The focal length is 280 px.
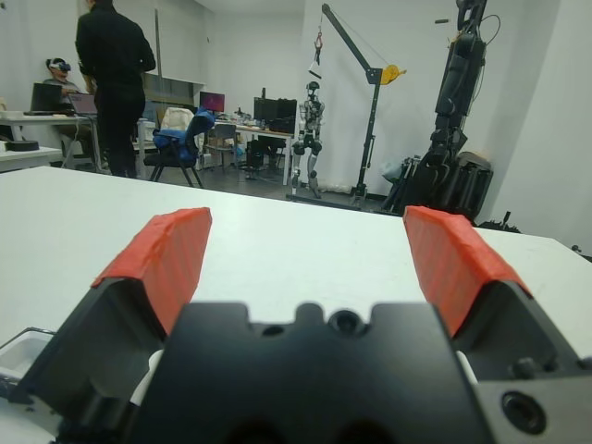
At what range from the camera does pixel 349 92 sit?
3123 millimetres

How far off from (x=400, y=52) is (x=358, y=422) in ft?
11.90

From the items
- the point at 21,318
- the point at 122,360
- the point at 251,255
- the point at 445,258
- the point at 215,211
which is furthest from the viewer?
the point at 215,211

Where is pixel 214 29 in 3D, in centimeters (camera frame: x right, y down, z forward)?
(-120.6, -279.9, 363.8)

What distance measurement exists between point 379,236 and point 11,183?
79.5cm

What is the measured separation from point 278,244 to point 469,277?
39.6 cm

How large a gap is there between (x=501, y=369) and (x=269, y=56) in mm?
4300

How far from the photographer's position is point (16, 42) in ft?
7.65

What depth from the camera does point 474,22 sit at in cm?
161.2

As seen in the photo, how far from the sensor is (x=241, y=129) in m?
3.28

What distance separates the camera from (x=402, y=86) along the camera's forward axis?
3.01 metres

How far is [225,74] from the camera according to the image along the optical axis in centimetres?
380.5

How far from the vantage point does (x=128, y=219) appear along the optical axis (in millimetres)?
483

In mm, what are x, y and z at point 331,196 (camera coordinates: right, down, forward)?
(329, -533, 3406)

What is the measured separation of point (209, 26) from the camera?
143.12 inches

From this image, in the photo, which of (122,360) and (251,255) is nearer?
(122,360)

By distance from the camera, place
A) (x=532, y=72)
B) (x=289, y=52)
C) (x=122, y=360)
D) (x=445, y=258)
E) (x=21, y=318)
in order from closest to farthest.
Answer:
(x=122, y=360)
(x=445, y=258)
(x=21, y=318)
(x=532, y=72)
(x=289, y=52)

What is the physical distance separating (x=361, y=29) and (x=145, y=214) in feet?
10.99

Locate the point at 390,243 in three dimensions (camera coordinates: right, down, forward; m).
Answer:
(0.164, 0.008, 0.526)

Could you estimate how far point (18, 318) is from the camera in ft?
0.83

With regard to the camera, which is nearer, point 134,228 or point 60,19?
point 134,228

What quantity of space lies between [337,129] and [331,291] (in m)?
3.26

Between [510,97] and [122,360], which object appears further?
[510,97]
